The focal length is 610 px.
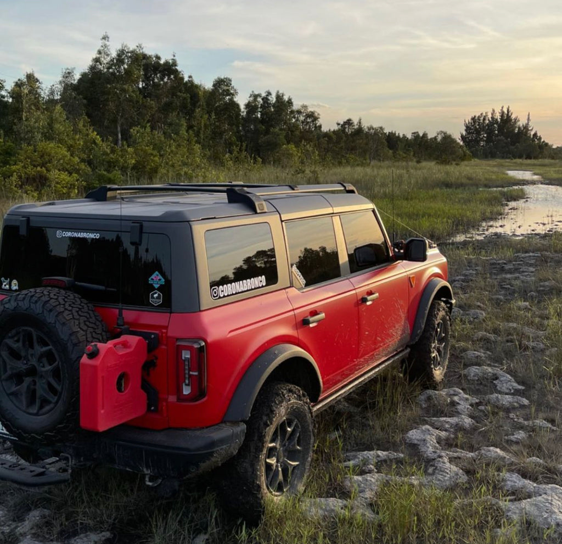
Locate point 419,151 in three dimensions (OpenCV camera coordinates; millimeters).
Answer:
(14201, -12366, 63062)

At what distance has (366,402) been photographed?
5.25 meters

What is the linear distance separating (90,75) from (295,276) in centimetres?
4632

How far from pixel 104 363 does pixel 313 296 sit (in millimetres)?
1501

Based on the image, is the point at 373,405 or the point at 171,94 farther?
the point at 171,94

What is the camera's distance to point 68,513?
3.52 m

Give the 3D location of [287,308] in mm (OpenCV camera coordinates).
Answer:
(36, 208, 3527)

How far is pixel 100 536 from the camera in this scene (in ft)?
10.8

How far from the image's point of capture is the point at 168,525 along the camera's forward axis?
10.7 ft

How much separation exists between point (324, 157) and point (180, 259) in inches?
1628

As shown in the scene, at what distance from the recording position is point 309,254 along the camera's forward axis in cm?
395

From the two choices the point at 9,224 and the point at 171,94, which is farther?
the point at 171,94

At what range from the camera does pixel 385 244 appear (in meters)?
4.92

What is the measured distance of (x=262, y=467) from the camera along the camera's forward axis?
3.21m

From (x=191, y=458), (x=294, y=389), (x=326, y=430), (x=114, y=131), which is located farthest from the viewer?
(x=114, y=131)

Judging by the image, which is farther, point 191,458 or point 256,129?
point 256,129

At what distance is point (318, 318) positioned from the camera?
12.3ft

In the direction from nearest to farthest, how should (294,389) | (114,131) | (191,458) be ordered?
(191,458) → (294,389) → (114,131)

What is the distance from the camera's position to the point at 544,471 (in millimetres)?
3982

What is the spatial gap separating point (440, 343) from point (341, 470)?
230cm

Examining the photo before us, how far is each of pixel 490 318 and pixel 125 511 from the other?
539 centimetres

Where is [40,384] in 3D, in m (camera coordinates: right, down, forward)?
(-1.16, 0.54, 2.97)

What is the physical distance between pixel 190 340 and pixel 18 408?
37.5 inches
